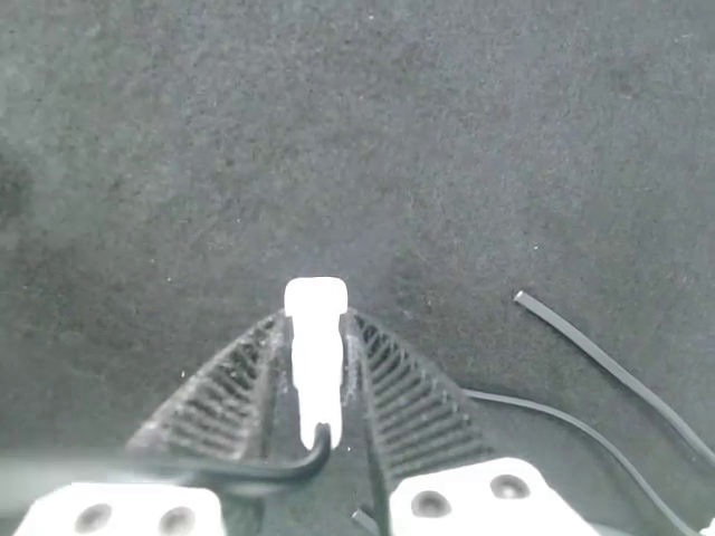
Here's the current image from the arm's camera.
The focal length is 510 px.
**Which is at a greater distance from the camera, the surface at (x=186, y=490) or the surface at (x=64, y=46)?**
surface at (x=64, y=46)

**How long would a straight line from the surface at (x=107, y=200) to the surface at (x=194, y=82) be? (Unit: cm) Number only.**
5

**How far is the surface at (x=194, y=82) from me, looking through this camera? (Unit: cm) Number only.**
17

**Is the gap between the camera and the surface at (x=498, y=47) smaller than 10 cm? Answer yes or no.**
No

